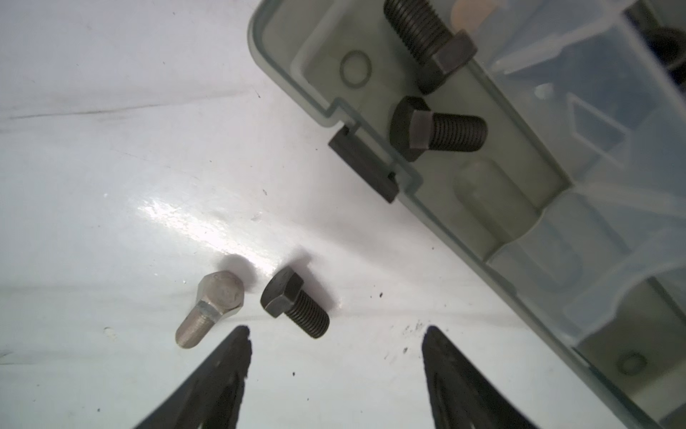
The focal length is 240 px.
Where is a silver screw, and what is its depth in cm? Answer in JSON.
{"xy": [220, 286], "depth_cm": 13.6}
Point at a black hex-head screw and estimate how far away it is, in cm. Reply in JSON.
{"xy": [284, 297], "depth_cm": 12.4}
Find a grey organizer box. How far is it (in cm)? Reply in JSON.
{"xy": [558, 209], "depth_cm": 13.3}
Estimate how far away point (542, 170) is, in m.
0.128
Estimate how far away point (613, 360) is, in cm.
15.5
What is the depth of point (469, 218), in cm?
13.6
